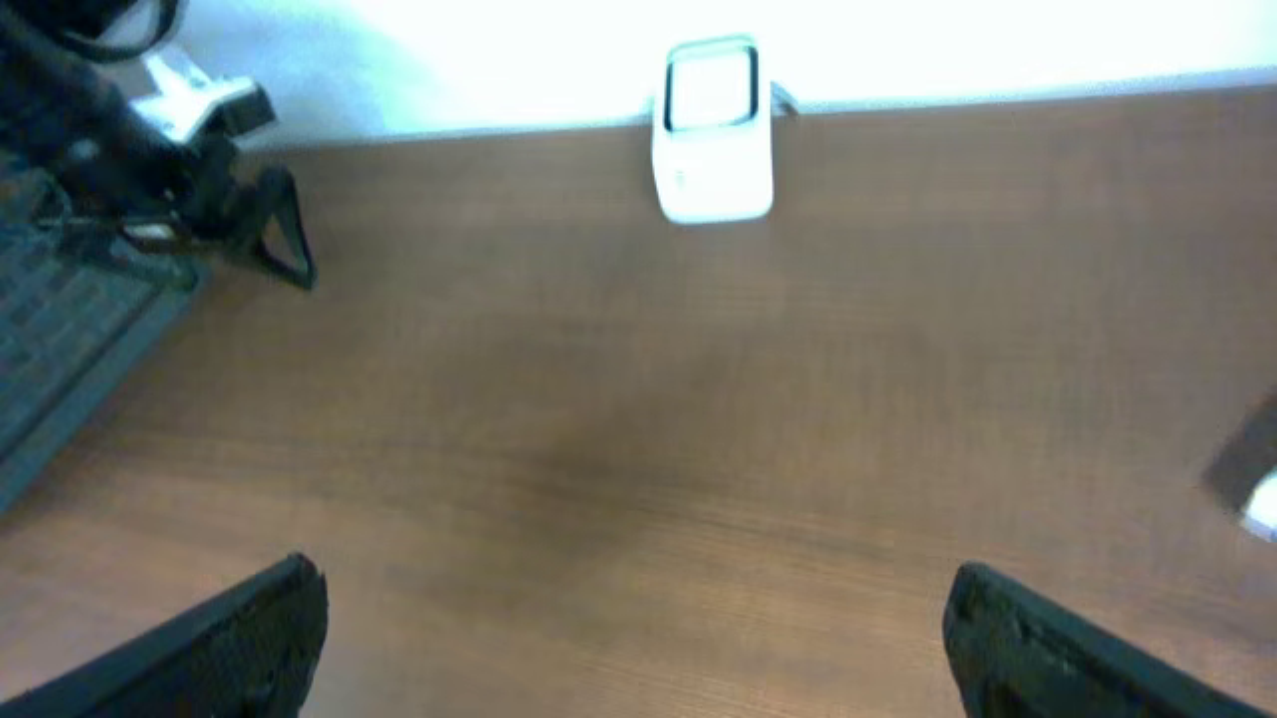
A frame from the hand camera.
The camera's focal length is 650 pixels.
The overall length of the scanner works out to 14.7 centimeters.
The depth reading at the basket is 53.5 centimeters.
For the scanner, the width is 9.0 centimeters.
